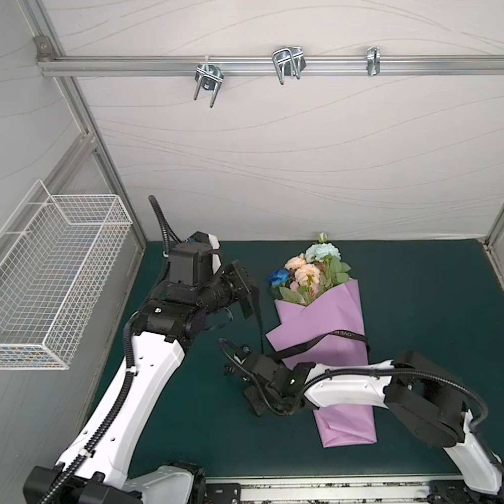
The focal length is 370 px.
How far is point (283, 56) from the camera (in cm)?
78.1
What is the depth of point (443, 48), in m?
0.81
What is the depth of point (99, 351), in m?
1.03
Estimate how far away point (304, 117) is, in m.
0.94
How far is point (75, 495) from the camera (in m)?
0.43
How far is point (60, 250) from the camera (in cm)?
77.3
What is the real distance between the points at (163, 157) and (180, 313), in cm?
67.6
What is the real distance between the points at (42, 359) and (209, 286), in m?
0.28
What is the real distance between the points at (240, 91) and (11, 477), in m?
0.94
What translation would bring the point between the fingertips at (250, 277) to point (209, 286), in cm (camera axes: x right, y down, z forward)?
-4.6, 1.5, -15.2
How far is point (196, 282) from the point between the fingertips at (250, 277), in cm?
21.4
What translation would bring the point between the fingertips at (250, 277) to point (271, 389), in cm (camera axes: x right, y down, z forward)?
5.2, 21.4, -7.0
